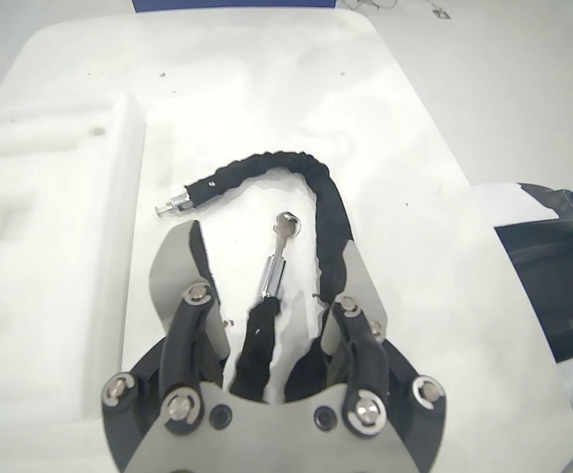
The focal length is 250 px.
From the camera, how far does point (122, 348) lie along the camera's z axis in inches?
7.11

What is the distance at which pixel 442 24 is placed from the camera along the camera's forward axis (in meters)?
1.822

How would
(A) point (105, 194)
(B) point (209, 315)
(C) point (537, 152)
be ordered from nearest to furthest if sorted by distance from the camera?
1. (B) point (209, 315)
2. (A) point (105, 194)
3. (C) point (537, 152)

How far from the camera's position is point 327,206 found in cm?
24.2

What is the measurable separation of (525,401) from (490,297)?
0.091 m

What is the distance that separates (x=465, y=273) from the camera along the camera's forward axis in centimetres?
24.1

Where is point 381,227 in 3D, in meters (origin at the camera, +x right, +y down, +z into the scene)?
(0.097, -0.009, 0.256)

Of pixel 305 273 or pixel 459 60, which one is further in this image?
pixel 459 60

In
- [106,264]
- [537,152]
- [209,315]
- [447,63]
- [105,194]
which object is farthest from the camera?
[447,63]

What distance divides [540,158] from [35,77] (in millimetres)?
2019

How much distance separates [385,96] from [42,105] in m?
0.424

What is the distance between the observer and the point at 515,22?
6.720 ft

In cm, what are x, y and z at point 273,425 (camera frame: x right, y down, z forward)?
(-0.3, 4.4, 5.4)

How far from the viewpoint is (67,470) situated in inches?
5.56

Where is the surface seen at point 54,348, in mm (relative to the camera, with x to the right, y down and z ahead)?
(-154, 74, 145)

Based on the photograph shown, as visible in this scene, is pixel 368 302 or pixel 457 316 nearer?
pixel 368 302

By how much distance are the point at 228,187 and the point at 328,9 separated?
454 millimetres

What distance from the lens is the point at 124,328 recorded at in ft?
0.618

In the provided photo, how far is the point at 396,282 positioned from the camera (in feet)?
0.756

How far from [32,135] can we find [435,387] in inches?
14.73

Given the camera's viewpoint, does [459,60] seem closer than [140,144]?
No

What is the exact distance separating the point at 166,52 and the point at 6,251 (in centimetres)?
34.8

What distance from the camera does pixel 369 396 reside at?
2.35 inches
